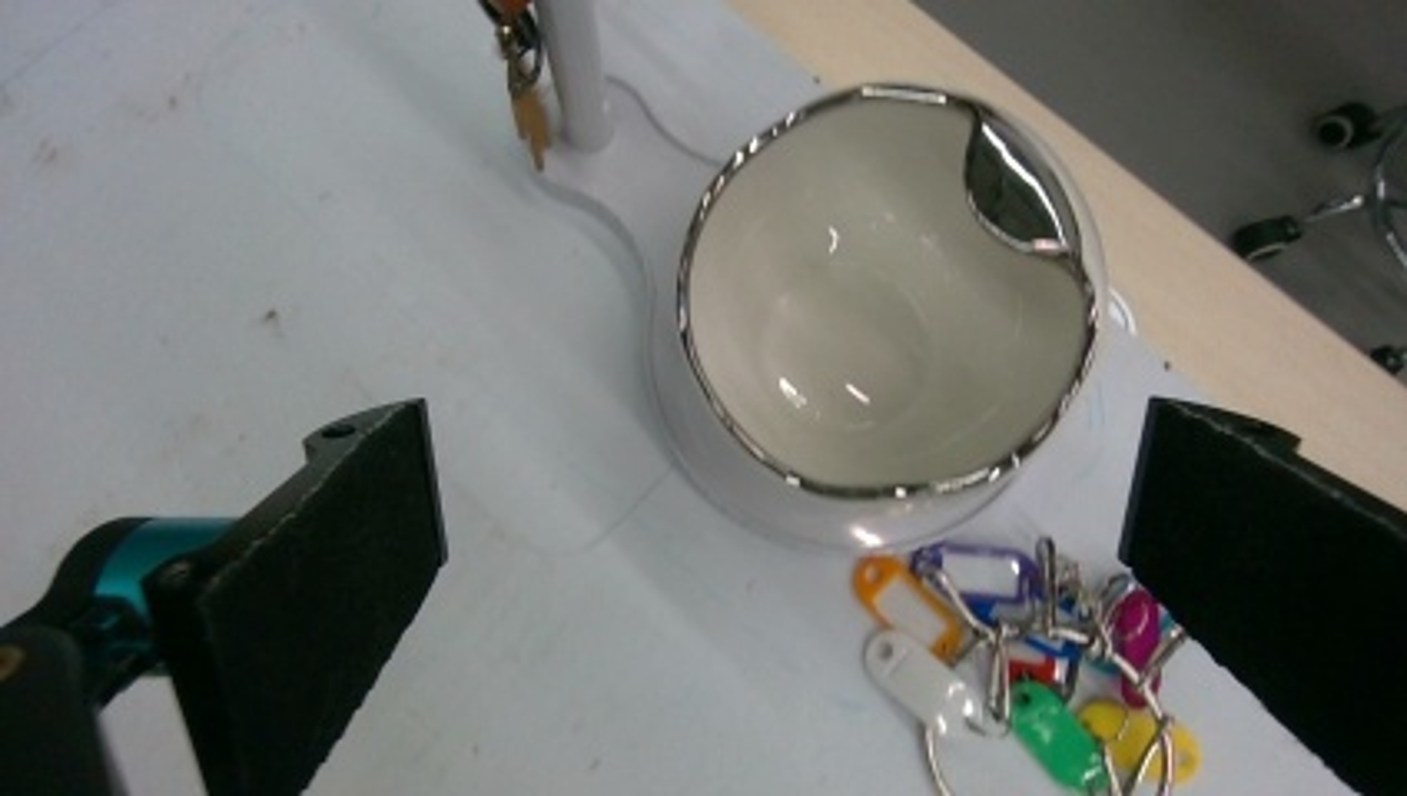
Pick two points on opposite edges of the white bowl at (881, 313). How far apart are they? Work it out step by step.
Physical size ≈ 12.2 cm
Edges: (725, 169), (1053, 423)
Apparent size = √((1053 − 725)² + (423 − 169)²) = 415 px
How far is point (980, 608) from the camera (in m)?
0.280
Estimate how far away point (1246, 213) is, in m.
1.069
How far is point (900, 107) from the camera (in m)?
0.216
